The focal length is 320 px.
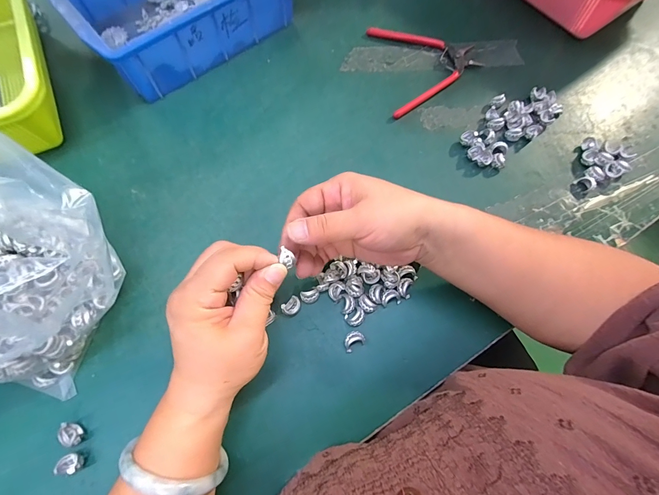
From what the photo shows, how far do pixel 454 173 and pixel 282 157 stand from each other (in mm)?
190

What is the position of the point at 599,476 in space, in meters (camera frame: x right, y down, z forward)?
(0.123, 0.104, 0.147)

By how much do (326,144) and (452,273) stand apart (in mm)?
199

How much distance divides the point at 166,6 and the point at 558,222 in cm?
54.1

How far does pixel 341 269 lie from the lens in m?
0.31

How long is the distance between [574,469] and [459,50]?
1.421ft

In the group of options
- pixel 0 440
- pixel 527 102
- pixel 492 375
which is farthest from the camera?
pixel 527 102

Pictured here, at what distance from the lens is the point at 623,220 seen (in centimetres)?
33.7

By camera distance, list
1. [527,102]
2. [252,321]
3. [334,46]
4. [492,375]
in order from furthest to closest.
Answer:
[334,46]
[527,102]
[492,375]
[252,321]

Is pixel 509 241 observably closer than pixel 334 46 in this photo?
Yes

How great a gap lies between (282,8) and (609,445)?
0.50 meters

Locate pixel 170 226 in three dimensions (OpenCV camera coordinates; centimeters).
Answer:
(-16.1, -2.1, 32.9)

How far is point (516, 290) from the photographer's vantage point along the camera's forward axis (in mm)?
250

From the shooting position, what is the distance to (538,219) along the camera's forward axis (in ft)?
1.10

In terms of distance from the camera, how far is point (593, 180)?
0.34 m

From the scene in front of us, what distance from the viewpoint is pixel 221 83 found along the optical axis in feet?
1.30

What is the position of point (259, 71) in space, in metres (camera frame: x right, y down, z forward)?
(-0.086, -0.217, 0.400)

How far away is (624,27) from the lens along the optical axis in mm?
425

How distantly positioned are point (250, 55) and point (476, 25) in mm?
302

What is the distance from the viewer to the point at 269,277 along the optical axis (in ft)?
0.73

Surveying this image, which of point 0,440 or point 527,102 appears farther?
point 527,102

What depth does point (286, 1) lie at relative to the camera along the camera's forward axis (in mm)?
399

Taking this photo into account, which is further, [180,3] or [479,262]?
[180,3]
